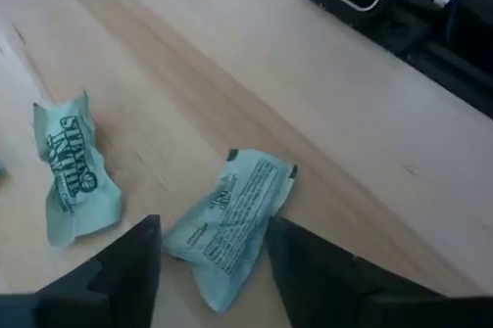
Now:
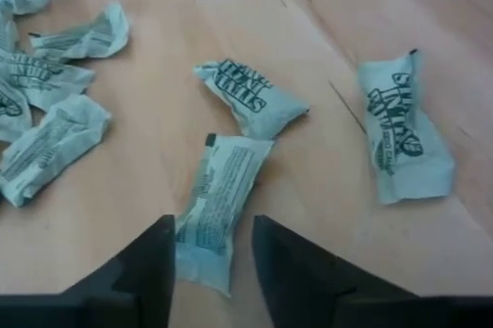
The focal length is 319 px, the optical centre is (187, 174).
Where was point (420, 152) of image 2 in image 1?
[94, 186]
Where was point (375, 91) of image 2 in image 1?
[49, 137]
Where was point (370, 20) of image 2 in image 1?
[75, 59]
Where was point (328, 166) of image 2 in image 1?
[23, 217]
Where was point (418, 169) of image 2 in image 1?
[92, 204]
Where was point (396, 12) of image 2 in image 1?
[97, 49]
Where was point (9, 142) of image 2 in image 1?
out of view
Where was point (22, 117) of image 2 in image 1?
out of view
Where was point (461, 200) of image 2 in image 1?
[130, 223]
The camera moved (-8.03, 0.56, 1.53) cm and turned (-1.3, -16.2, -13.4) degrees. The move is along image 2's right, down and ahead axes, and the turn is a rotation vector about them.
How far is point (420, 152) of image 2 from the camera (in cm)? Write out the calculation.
In image 1: (94, 186)
Lens distortion: small
With the camera's turn undone = (94, 186) rotated by (1.3, 16.2, 13.4) degrees = (187, 168)
Parallax in x = 187 − 420 = -233 px
Pixels from centre = 187 − 187 = 0 px
Depth = (focal length × move right − pixels from centre × move ahead) ÷ parallax = (319 × (-8.03) − 0 × 1.53) ÷ (-233) = (-2561.57 − 0) ÷ (-233) = -2561.57 ÷ (-233) = 11.0 cm
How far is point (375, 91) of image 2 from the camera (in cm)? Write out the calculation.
In image 1: (49, 137)
Lens distortion: small
With the camera's turn undone = (49, 137) rotated by (1.3, 16.2, 13.4) degrees = (158, 114)
Parallax in x = 158 − 375 = -217 px
Pixels from centre = 158 − 187 = -29 px
Depth = (focal length × move right − pixels from centre × move ahead) ÷ parallax = (319 × (-8.03) − (-29) × 1.53) ÷ (-217) = (-2561.57 − (-44.37)) ÷ (-217) = -2517.2 ÷ (-217) = 11.6 cm
